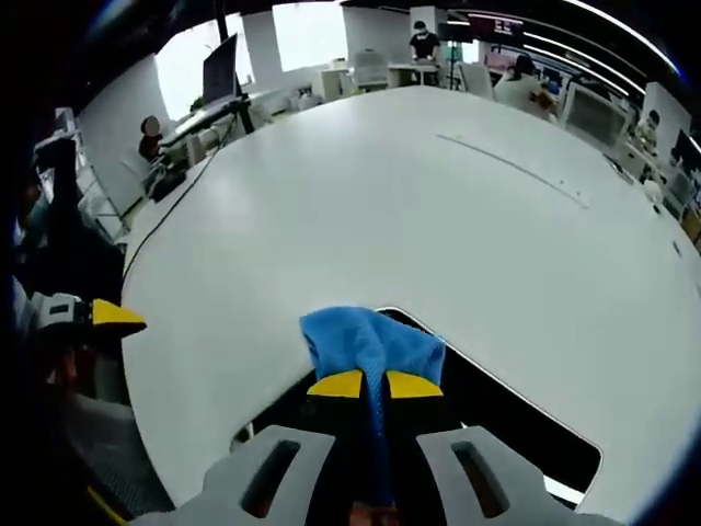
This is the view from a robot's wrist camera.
The picture puts the spot at 338,79 at a depth of 341.0 centimeters.
The camera sees the spot at 508,317 at a depth of 14.6 centimeters.
In this photo, of the spot at 427,111 and the spot at 381,285, the one closer to the camera is the spot at 381,285.
Checking the spot at 213,229 against the spot at 386,290, the farther from the camera turns out to be the spot at 213,229.
Relative to the camera, the spot at 460,442 sits at a depth of 5.1 centimeters.
